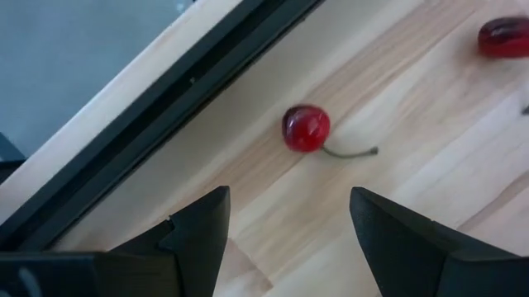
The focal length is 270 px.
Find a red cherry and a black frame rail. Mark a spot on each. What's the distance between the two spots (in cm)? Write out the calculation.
Red cherry: pixel (306, 119), depth: about 12.2 cm
Black frame rail: pixel (258, 23), depth: about 11.9 cm
Difference across the image: about 4.8 cm
Depth difference = 12.2 - 11.9 = 0.3 cm
Distance = sqrt(difference across the image^2 + depth difference^2) = sqrt(4.8^2 + 0.3^2) = 4.8 cm
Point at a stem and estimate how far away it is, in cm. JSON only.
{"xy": [374, 152], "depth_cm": 13.9}
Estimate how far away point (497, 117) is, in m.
0.135
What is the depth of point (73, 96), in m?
0.995
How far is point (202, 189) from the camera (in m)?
0.145
